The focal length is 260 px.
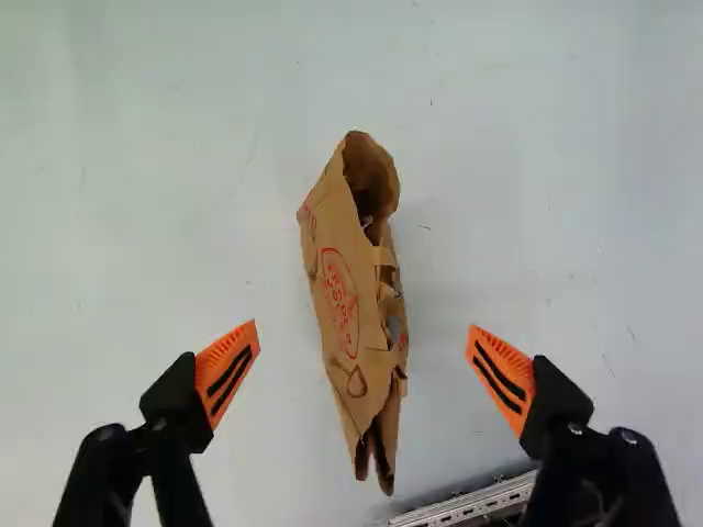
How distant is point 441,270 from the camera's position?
0.579 meters

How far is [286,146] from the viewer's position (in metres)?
0.573

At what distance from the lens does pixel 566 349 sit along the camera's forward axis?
22.71 inches

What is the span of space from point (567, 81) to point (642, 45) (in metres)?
0.180

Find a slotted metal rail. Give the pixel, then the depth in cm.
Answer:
(467, 506), 54.9 cm

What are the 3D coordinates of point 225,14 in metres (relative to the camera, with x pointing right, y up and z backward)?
(-0.295, 0.566, -0.552)

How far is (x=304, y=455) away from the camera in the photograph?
2.119ft

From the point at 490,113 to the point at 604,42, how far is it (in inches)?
10.84

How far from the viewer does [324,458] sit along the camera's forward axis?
643 millimetres

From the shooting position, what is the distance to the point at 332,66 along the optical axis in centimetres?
55.0

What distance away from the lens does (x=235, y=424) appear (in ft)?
2.133

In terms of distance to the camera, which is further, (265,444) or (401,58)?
(265,444)

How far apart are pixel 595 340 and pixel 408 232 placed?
48.1 centimetres

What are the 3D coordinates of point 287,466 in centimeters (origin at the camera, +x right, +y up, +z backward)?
(-18.6, -47.9, -65.2)

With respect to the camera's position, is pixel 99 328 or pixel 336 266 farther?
pixel 99 328

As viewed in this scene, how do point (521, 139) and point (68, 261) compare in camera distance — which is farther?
point (68, 261)

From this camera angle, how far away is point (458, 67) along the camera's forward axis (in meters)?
0.534

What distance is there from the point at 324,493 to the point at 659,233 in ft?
3.203
